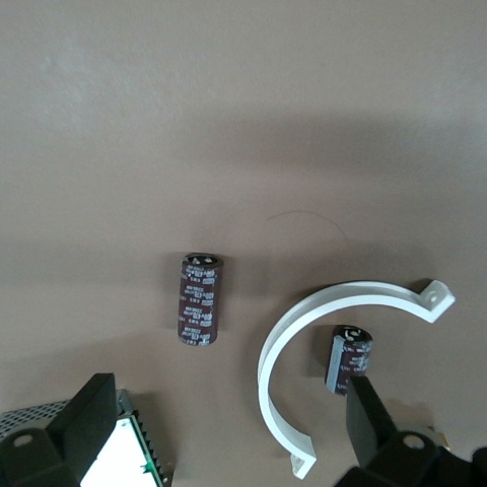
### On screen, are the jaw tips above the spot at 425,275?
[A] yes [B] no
B

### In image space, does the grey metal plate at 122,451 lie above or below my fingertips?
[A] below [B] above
A

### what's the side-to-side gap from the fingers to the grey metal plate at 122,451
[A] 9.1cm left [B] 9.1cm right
A

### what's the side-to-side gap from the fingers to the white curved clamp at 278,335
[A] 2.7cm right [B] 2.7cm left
A

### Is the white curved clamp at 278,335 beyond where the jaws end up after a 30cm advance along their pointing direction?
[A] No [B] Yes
A

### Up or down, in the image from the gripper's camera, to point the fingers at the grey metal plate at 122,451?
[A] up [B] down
B

